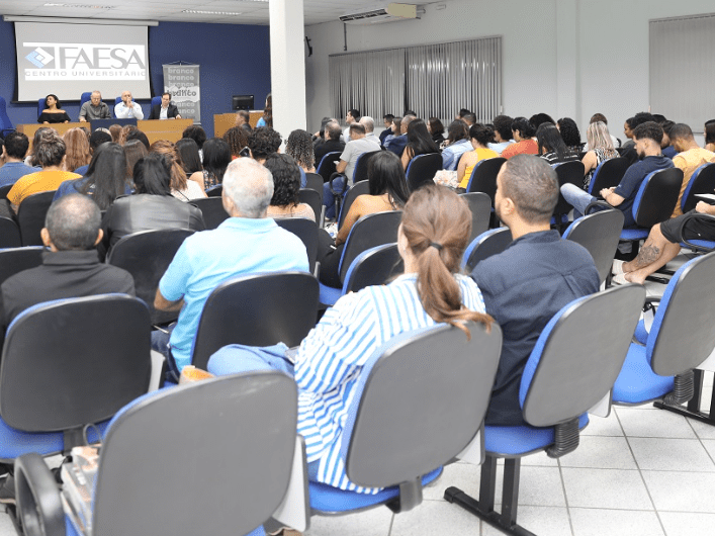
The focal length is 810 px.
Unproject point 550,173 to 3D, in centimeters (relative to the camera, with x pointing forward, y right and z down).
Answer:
(247, 59, -29)

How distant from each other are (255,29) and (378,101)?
13.6 feet

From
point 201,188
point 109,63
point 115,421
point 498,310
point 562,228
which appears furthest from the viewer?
point 109,63

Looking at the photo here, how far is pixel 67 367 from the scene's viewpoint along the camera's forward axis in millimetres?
2350

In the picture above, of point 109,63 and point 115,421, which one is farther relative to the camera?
point 109,63

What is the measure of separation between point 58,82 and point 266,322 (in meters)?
15.5

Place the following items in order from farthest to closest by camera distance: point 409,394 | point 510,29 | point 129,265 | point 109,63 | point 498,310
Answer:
point 109,63 → point 510,29 → point 129,265 → point 498,310 → point 409,394

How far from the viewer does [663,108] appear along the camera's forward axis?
38.2 feet

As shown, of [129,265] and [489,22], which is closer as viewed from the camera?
[129,265]

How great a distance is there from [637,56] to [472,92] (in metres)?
3.43

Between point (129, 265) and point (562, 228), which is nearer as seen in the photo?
point (129, 265)

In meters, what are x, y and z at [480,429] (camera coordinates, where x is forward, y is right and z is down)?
(2.24, 0.34, 0.44)

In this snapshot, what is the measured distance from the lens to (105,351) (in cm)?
239

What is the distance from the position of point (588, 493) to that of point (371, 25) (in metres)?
14.9

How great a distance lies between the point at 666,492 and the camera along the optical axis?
2.98 metres

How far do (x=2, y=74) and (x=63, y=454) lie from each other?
1551cm

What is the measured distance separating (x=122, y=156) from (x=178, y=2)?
10755mm

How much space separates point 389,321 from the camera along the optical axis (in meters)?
1.97

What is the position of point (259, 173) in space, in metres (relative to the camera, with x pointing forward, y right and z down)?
(3.05, -0.37, -0.35)

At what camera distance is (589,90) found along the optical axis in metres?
12.6

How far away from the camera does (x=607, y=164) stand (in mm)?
6626

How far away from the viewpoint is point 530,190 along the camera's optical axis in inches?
96.0

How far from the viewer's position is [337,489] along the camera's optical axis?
6.73 feet
